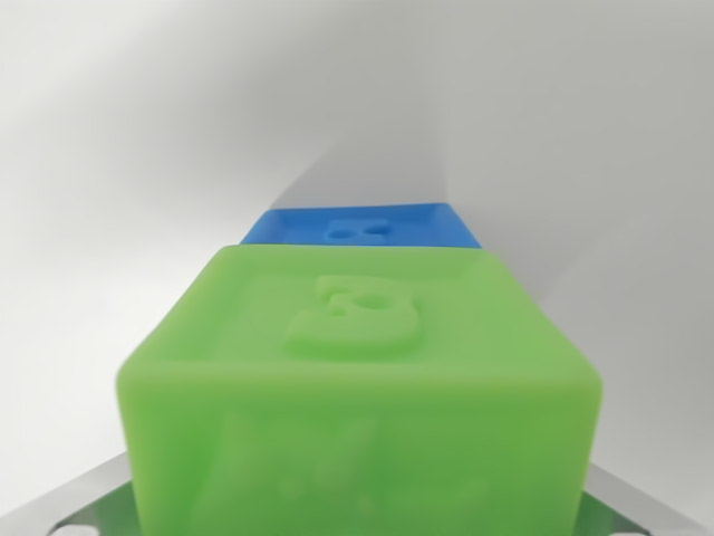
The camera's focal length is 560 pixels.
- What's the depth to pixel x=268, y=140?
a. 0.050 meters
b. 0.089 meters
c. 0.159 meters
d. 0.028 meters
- c.
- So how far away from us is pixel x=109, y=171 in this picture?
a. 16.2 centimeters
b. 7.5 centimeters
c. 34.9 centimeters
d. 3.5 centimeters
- a.
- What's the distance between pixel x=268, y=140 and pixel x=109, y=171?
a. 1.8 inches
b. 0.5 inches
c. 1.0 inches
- a.
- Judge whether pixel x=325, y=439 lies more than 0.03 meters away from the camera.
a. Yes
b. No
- a.
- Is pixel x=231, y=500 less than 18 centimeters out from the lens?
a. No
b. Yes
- b.
